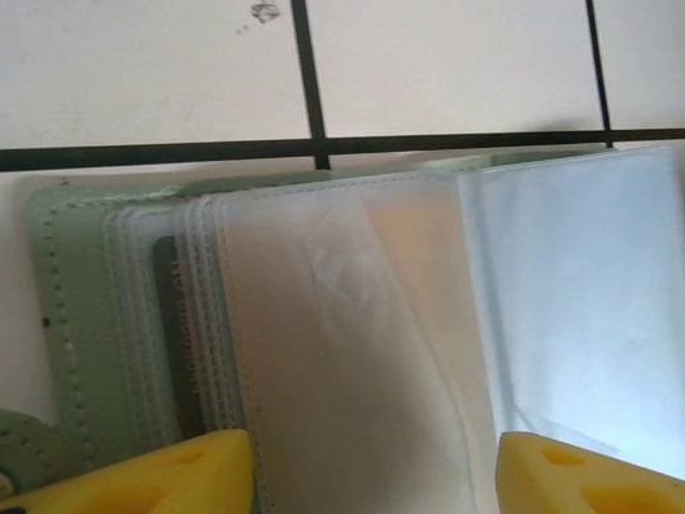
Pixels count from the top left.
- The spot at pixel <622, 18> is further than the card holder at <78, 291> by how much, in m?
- roughly 0.071 meters
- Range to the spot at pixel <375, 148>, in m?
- roughly 0.123 meters
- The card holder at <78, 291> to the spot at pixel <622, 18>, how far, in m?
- roughly 0.179 meters
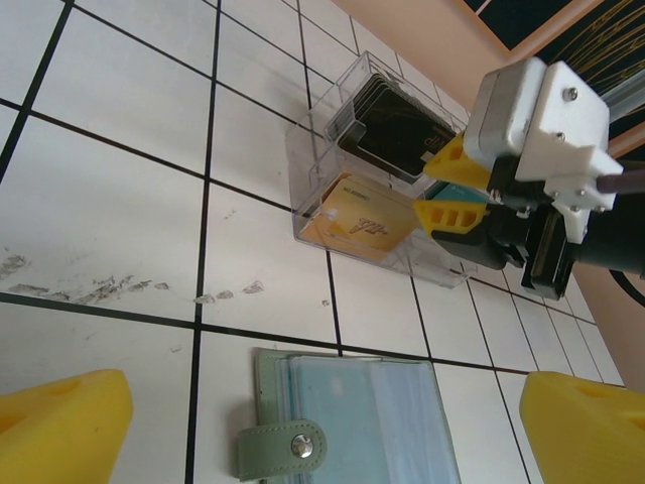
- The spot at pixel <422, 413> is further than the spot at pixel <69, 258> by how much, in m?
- roughly 0.095 meters
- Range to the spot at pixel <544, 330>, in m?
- roughly 0.508 meters
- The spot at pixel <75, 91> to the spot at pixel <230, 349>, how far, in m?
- roughly 0.171 meters
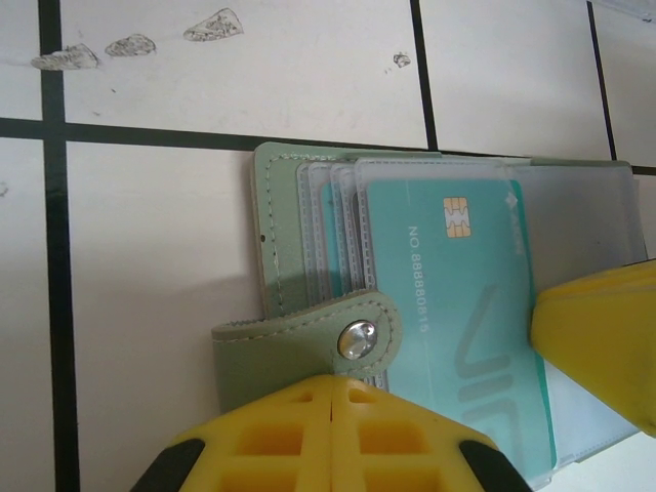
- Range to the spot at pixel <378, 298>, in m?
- roughly 0.091 meters
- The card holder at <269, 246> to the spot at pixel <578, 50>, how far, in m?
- roughly 0.163 meters
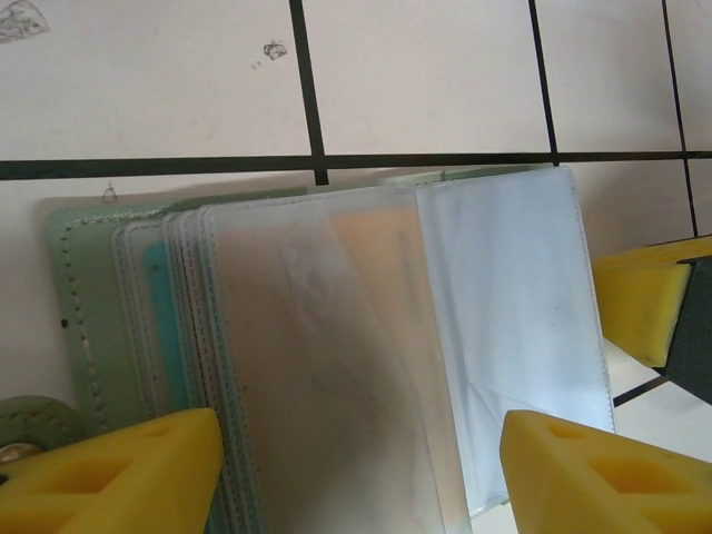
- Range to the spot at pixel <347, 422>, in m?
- roughly 0.104 meters
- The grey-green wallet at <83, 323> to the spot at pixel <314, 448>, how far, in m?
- roughly 0.056 meters
